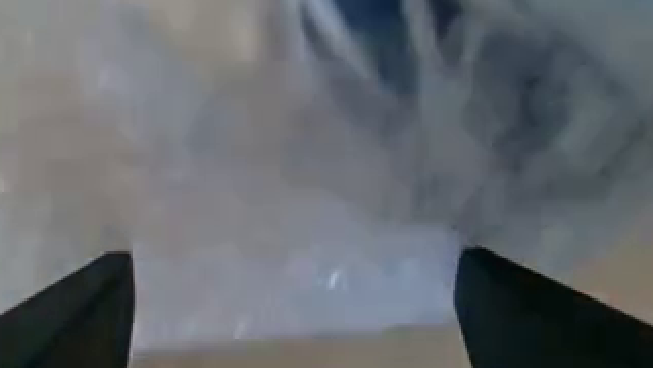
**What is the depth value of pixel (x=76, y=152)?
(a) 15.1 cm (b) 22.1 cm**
a

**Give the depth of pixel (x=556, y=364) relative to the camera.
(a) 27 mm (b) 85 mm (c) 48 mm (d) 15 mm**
b

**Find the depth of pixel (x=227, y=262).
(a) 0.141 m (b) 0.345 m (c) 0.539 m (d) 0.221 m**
a

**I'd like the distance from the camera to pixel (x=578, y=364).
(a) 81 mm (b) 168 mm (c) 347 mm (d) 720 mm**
a

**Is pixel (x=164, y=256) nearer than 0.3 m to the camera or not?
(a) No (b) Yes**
b

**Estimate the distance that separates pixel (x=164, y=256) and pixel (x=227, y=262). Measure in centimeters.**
1.4 cm.

